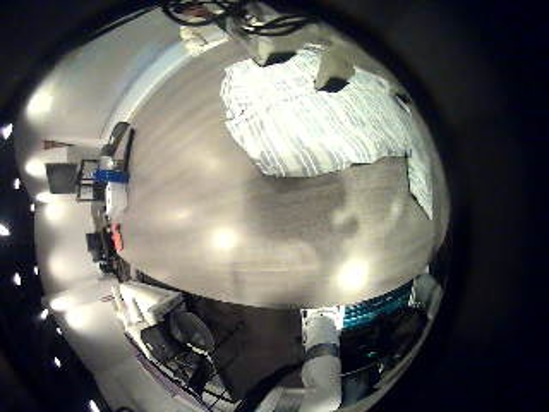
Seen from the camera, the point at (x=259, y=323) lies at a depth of 44.1 in.
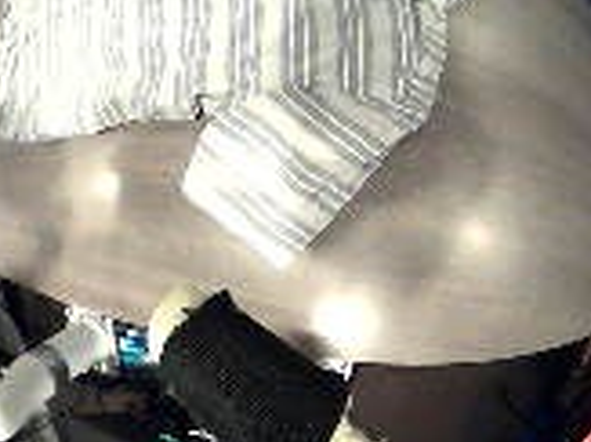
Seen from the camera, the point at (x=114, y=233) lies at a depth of 12.6 in.
